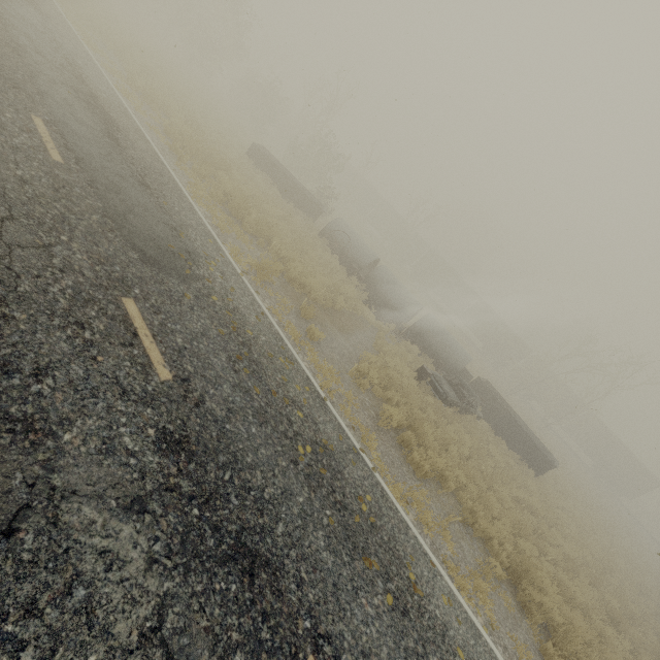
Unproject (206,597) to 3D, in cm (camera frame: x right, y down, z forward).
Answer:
(-115, 249, 307)

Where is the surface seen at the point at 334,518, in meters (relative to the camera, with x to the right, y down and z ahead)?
(0.07, 2.82, 4.94)

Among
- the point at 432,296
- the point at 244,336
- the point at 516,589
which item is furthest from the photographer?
the point at 432,296

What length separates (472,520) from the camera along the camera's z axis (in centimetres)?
820

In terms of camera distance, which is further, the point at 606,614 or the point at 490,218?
the point at 490,218

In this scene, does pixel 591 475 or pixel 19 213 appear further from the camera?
pixel 591 475

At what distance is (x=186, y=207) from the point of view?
9.02 metres

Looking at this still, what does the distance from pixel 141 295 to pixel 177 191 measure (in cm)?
557

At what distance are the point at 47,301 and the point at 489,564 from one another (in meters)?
10.2

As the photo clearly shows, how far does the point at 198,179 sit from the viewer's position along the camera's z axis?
11.8 metres

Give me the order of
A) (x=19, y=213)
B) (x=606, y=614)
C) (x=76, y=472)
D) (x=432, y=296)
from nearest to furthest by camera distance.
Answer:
(x=76, y=472) → (x=19, y=213) → (x=606, y=614) → (x=432, y=296)

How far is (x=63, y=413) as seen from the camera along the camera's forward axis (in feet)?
10.8

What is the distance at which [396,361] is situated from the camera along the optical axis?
13570mm

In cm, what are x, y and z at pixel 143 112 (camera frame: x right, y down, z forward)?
(-709, -826, 1256)

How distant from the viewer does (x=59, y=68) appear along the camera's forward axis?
9.13m

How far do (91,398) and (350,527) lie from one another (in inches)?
156

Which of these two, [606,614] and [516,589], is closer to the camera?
[516,589]

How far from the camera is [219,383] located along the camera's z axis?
513 centimetres

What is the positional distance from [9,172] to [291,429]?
5.90 m

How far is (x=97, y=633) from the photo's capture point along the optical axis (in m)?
2.44

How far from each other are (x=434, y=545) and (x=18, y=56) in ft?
47.7
